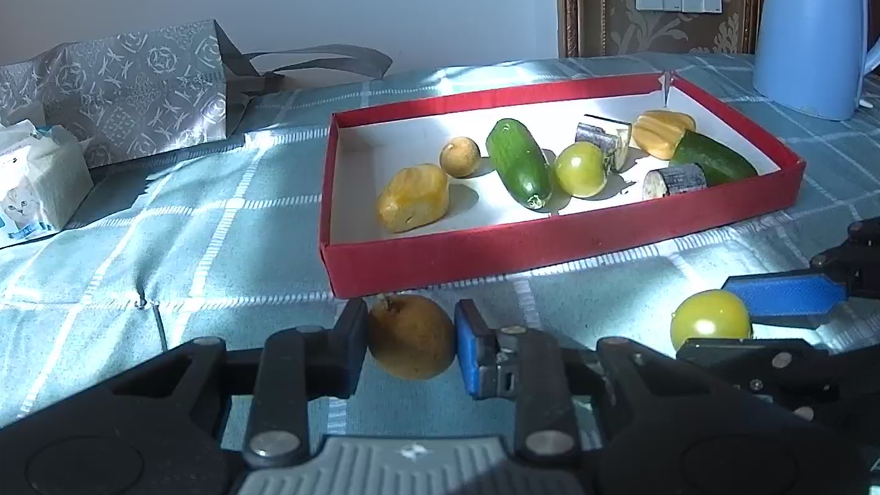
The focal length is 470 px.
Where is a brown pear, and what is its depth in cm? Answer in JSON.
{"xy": [412, 337], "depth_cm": 13.1}
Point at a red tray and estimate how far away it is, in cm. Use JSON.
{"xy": [560, 249], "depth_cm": 23.0}
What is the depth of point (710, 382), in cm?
6.7
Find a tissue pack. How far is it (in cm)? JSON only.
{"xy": [13, 186], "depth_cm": 28.1}
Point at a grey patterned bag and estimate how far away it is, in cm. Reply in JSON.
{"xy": [126, 92], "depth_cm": 39.6}
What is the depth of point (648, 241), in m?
0.237
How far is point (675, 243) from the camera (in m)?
0.237
